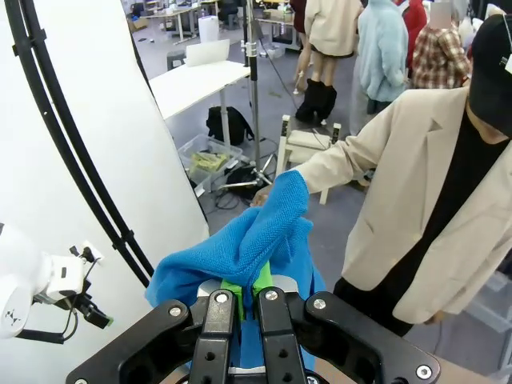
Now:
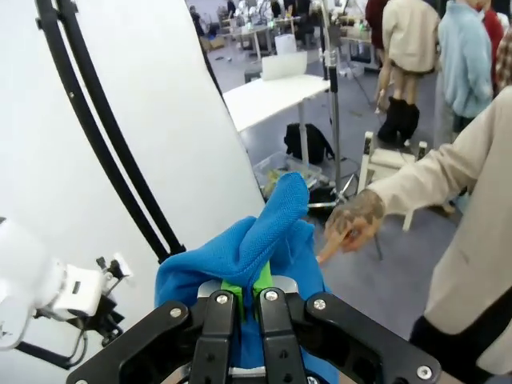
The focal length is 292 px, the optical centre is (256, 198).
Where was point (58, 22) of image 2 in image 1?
[32, 49]
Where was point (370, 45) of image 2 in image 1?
[292, 27]
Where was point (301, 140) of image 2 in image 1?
[222, 123]
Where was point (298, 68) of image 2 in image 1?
[221, 54]
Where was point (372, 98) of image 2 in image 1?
[291, 80]
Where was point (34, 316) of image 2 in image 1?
[31, 302]
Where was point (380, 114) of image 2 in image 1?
[298, 94]
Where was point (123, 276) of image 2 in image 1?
[95, 259]
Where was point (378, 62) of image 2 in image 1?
[299, 44]
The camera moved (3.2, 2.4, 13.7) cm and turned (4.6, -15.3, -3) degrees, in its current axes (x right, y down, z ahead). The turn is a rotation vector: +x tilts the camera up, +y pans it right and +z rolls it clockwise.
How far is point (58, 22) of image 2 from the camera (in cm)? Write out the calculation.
In image 1: (32, 49)
Lens distortion: too large to triangulate
Estimated depth ≈ 29.6 cm
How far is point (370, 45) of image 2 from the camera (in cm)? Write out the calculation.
In image 1: (292, 27)
Lens distortion: too large to triangulate
Estimated depth ≈ 434.2 cm
